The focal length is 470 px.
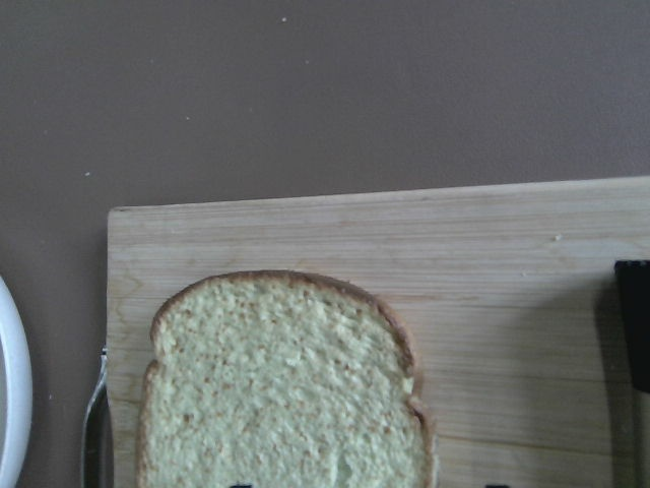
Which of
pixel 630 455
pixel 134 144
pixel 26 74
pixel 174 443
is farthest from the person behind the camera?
pixel 26 74

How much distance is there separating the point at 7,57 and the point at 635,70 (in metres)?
0.312

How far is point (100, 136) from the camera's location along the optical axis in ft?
0.793

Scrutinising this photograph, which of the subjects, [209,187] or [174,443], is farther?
[209,187]

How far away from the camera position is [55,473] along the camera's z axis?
0.785 ft

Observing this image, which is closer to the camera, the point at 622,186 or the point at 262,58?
the point at 622,186

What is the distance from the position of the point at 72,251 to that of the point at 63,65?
10.1 centimetres

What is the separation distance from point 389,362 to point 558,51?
130mm

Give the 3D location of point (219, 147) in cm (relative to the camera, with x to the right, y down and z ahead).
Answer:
(-4.9, -4.4, 21.8)

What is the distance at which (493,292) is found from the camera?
16.2cm

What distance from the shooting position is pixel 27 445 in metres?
0.246

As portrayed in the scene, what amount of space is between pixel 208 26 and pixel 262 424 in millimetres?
180

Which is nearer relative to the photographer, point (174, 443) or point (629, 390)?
point (629, 390)

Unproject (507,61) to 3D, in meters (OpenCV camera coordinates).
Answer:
(0.069, -0.069, 0.180)

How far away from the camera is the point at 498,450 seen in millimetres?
159

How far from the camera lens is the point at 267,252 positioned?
0.189 metres

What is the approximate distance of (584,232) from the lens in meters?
0.154

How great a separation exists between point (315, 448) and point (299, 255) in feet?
0.230

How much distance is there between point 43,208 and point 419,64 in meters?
0.207

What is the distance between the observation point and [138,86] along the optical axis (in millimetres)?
235

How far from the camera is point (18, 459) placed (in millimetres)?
224

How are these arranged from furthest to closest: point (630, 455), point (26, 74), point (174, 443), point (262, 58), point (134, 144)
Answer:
point (26, 74) → point (134, 144) → point (262, 58) → point (174, 443) → point (630, 455)

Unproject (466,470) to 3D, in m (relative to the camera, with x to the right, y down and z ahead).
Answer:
(0.048, 0.078, 0.161)
